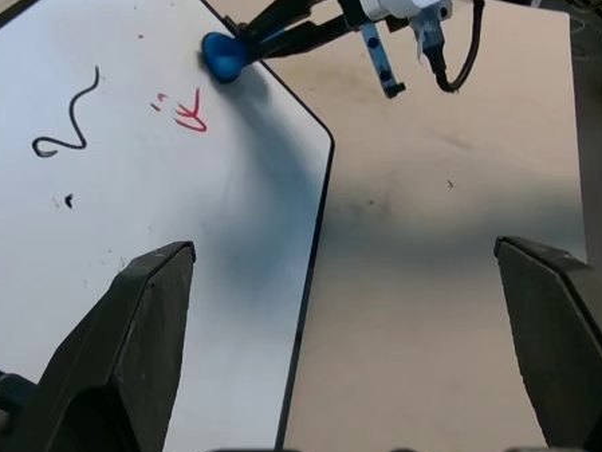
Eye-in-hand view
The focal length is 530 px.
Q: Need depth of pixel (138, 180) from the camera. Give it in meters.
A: 0.111 m, roughly.
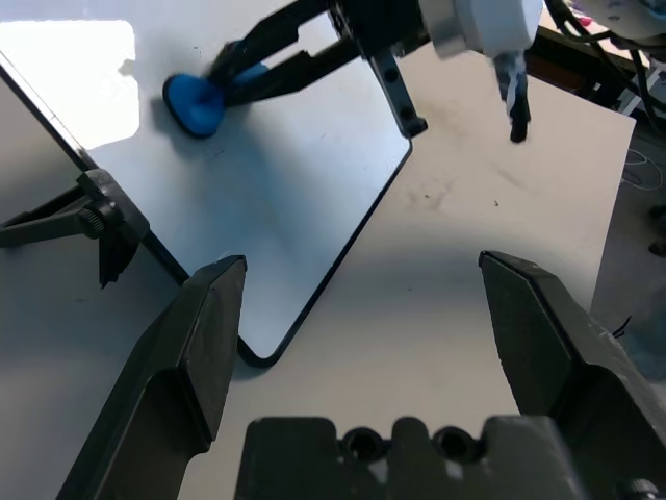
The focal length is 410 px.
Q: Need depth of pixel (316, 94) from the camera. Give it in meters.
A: 0.132 m, roughly.
